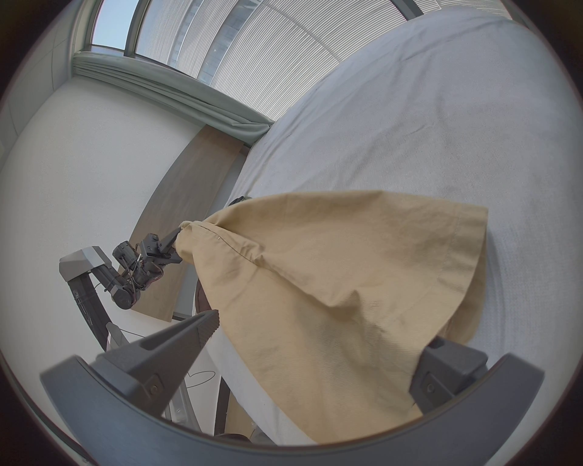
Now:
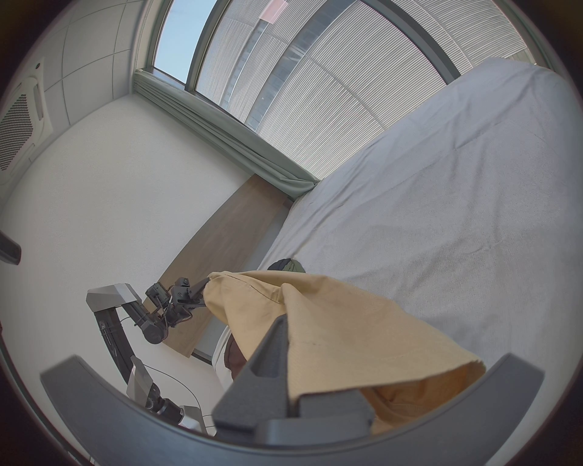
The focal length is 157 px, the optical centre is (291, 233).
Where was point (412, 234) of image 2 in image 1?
[350, 135]
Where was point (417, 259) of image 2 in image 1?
[353, 154]
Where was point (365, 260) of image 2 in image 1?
[305, 171]
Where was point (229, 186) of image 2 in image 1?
[180, 142]
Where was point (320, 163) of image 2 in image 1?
[277, 105]
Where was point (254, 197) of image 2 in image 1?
[207, 148]
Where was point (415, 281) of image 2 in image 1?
[351, 173]
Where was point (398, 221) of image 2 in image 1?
[337, 129]
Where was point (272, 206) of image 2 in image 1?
[228, 155]
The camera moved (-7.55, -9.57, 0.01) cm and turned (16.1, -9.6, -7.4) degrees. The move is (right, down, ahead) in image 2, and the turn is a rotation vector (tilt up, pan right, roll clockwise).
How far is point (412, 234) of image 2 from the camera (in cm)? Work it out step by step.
Same point in image 1: (350, 135)
Lens distortion: too large to triangulate
Estimated depth ≈ 27.9 cm
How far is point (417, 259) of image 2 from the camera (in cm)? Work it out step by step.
Same point in image 1: (353, 154)
Lens distortion: too large to triangulate
Estimated depth ≈ 23.9 cm
